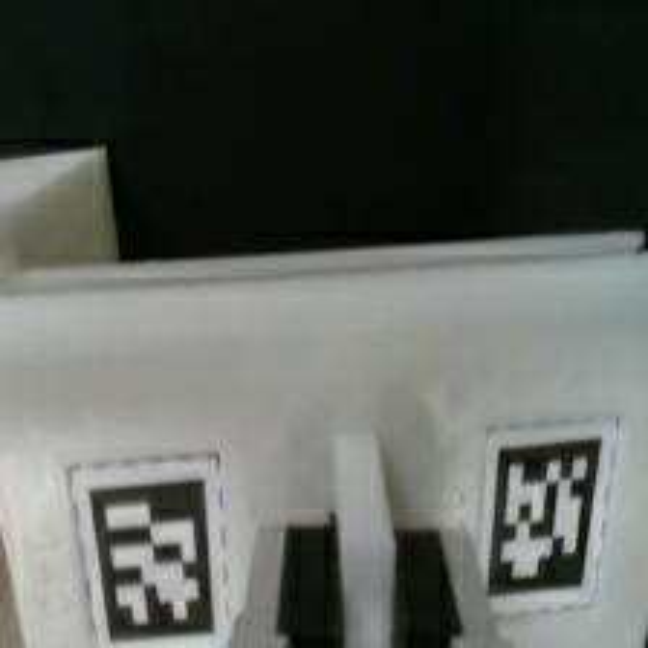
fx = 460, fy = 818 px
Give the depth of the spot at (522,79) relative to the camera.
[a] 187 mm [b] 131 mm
[b] 131 mm

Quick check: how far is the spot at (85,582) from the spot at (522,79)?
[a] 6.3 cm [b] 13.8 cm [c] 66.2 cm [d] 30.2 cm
[b] 13.8 cm

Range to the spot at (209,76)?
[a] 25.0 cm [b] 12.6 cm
[b] 12.6 cm

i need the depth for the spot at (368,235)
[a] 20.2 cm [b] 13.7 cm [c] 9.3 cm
[b] 13.7 cm

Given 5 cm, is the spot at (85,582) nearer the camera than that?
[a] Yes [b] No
[b] No

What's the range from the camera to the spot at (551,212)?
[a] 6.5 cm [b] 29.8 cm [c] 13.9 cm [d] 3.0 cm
[c] 13.9 cm

